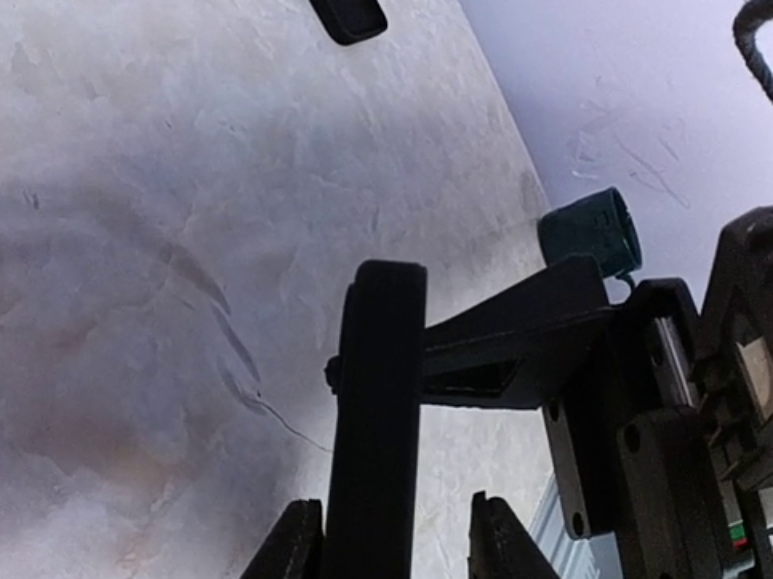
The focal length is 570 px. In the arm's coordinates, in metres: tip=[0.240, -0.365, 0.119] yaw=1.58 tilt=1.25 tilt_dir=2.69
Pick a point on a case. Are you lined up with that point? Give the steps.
Case: at (375, 402)
Going straight down, the gripper lands at: (397, 522)
Error right in the picture ~ -0.016 m
Error up in the picture ~ 0.018 m
Picture right, in the arm's axes = (cos(yaw), sin(yaw)) = (cos(1.58), sin(1.58)) = (-0.009, 1.000)
Picture up, in the arm's axes = (-sin(yaw), cos(yaw)) = (-1.000, -0.009)
Move = error right * picture right + error up * picture up = -0.016 * (-0.009, 1.000) + 0.018 * (-1.000, -0.009) = (-0.018, -0.016) m
Goal = tip + move = (0.240, -0.365) + (-0.018, -0.016) = (0.222, -0.381) m
Length of the move = sqrt((-0.018)**2 + (-0.016)**2) = 0.024 m
Lined up (within 0.02 m)? 0.024 >= 0.02, so no
